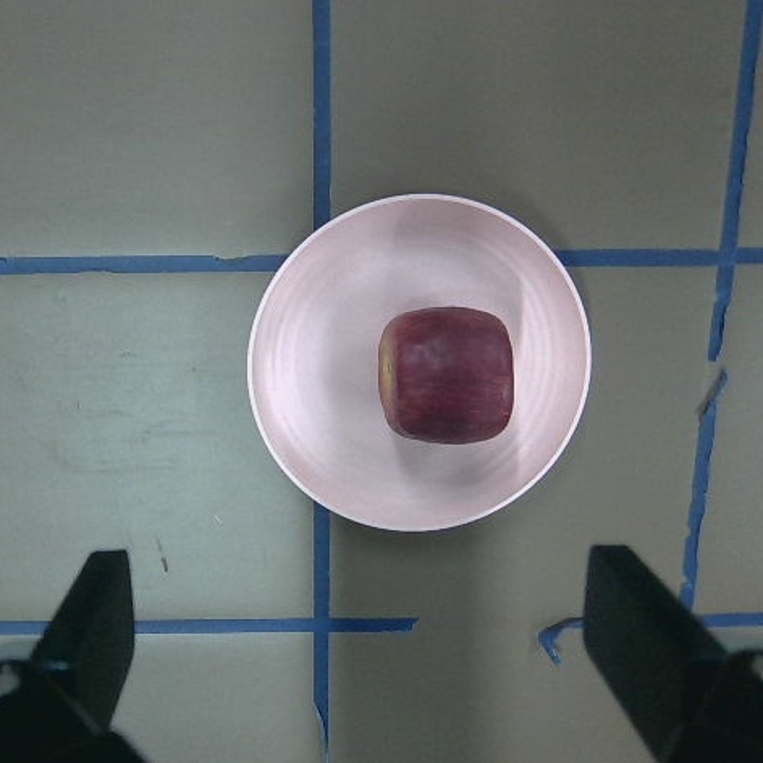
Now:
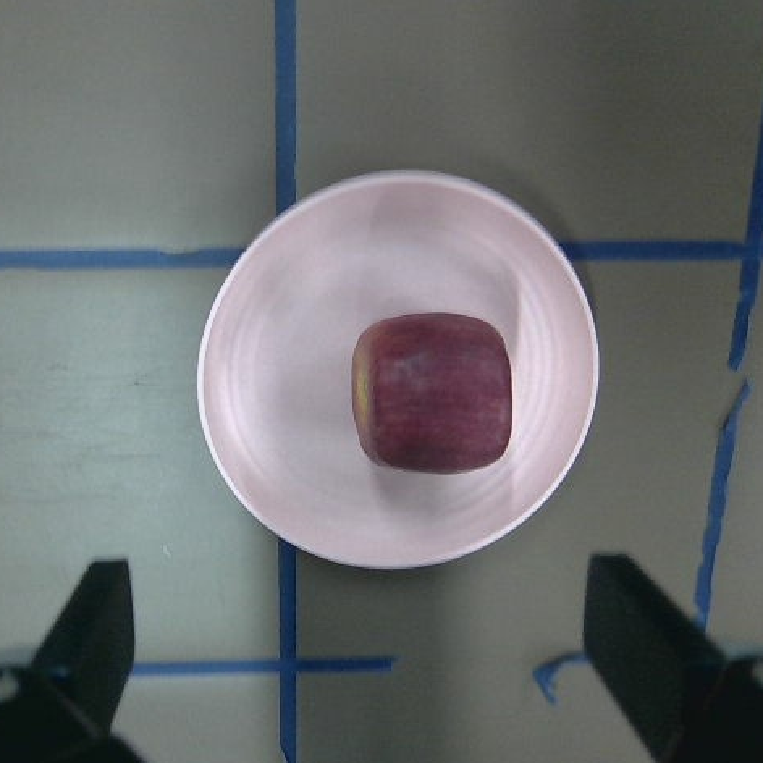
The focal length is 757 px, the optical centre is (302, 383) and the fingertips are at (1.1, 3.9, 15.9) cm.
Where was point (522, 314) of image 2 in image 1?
[525, 311]
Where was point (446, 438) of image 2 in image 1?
[458, 409]
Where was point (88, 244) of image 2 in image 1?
[154, 252]
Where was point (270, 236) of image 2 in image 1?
[309, 246]
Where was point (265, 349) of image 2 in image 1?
[304, 341]
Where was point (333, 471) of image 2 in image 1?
[363, 445]
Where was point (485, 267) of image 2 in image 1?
[492, 270]
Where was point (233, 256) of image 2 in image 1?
[277, 262]
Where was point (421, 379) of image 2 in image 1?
[437, 359]
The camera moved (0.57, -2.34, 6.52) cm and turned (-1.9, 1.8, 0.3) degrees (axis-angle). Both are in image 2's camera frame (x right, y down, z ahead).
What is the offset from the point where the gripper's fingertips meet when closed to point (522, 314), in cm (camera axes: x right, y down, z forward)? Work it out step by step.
Same point in image 1: (525, 311)
Lens distortion: small
With the camera's turn undone = (525, 311) rotated by (1.9, -1.8, -0.3) degrees = (500, 285)
Disparity in y = 285 - 314 = -29 px
Pixels from centre = 285 - 383 = -98 px
Depth = (focal length · move down - pixels from centre · move ahead) / disparity = (757 · (-2.34) - (-98) · 6.52) / (-29) = (-1771.38 - (-638.96)) / (-29) = -1132.42 / (-29) = 39.0 cm
Right of the camera = (x - centre x) · depth / focal length = (522 - 302) · 39.0 / 757 = 11.3 cm
Down from the camera = (y - centre y) · depth / focal length = (314 - 383) · 39.0 / 757 = -3.6 cm
From the fingertips = (right, down, depth) - fingertips = (11.3, -3.6, 39.0) - (1.1, 3.9, 15.9) = (10.2, -7.5, 23.1) cm
Between the fingers? no
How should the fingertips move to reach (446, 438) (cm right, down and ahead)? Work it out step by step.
Same point in image 1: (458, 409)
Lens distortion: small
With the camera's turn undone = (458, 409) rotated by (1.9, -1.8, -0.3) degrees = (433, 383)
Disparity in y = 383 - 438 = -55 px
Pixels from centre = 383 - 383 = 0 px
Depth = (focal length · move down - pixels from centre · move ahead) / disparity = (757 · (-2.34) - 0 · 6.52) / (-55) = (-1771.38 - 0) / (-55) = -1771.38 / (-55) = 32.2 cm
Right of the camera = (x - centre x) · depth / focal length = (446 - 302) · 32.2 / 757 = 6.1 cm
Down from the camera = (y - centre y) · depth / focal length = (438 - 383) · 32.2 / 757 = 2.3 cm
From the fingertips = (right, down, depth) - fingertips = (6.1, 2.3, 32.2) - (1.1, 3.9, 15.9) = (5.0, -1.6, 16.3) cm
Between the fingers? no
